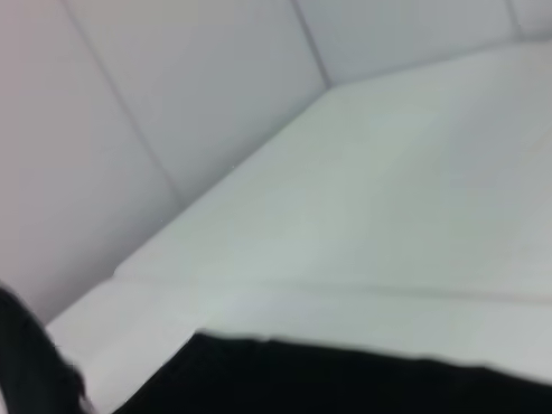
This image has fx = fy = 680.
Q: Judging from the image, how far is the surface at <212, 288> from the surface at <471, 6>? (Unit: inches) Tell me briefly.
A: 23.7 inches
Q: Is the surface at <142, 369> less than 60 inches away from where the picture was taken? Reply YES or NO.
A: YES
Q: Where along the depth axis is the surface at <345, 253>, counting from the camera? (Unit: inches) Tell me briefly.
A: I'd say 28.0 inches.
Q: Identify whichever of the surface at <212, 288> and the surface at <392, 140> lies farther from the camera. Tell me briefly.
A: The surface at <392, 140> is more distant.
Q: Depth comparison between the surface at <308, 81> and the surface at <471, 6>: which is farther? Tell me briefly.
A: The surface at <308, 81> is further.
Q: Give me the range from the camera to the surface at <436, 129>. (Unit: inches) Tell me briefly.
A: Somewhere near 35.2 inches.
